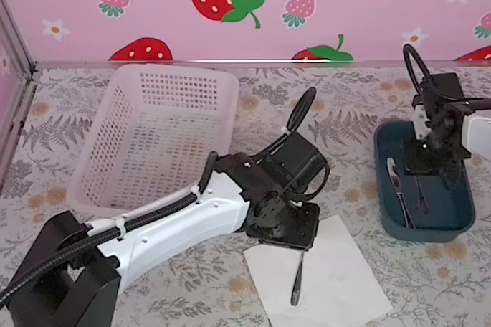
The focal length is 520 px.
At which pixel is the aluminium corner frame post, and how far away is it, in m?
(20, 27), 1.194 m
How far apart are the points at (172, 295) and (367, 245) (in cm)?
35.9
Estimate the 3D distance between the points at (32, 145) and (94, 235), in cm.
69.2
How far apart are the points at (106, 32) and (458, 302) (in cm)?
90.9
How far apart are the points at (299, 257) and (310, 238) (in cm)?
20.2
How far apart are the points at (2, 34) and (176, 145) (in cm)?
48.2
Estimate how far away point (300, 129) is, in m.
1.125
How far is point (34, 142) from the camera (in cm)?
110.4
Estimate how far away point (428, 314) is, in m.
0.871
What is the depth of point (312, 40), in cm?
123.0
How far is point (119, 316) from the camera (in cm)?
87.2
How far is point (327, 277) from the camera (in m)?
0.907
